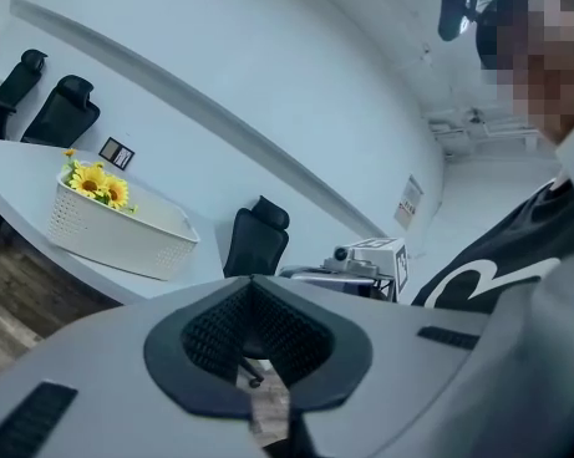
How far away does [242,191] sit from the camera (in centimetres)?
131.7

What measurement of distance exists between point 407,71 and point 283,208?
78.42 inches

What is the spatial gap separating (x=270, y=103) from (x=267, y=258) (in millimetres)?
1108

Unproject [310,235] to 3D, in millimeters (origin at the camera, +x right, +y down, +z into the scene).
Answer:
(207, 61, 1677)

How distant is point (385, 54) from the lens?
1.37m

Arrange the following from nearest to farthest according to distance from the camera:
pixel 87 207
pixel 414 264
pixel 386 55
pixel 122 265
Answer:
pixel 87 207 < pixel 122 265 < pixel 386 55 < pixel 414 264

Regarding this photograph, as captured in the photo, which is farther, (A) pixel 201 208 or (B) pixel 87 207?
(A) pixel 201 208

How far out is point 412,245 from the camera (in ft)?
7.56

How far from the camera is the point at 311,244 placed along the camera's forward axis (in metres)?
1.71

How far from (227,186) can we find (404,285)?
1.23 m

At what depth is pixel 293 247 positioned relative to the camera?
1.64 meters

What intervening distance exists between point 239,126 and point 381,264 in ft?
4.18

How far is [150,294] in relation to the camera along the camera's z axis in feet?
1.16

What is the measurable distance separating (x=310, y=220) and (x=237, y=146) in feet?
2.84

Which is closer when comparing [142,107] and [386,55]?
[142,107]

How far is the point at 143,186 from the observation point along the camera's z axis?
3.163 feet

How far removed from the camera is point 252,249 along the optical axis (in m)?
1.29

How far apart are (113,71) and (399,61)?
2.60 m

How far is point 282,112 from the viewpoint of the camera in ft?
3.76

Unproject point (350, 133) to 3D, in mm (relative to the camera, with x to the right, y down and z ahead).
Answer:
(560, -774, 1440)

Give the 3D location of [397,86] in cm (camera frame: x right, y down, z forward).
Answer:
(127.5, -144.2, 156.8)

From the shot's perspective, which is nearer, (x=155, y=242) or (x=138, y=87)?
(x=155, y=242)

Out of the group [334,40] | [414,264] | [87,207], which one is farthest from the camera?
[414,264]
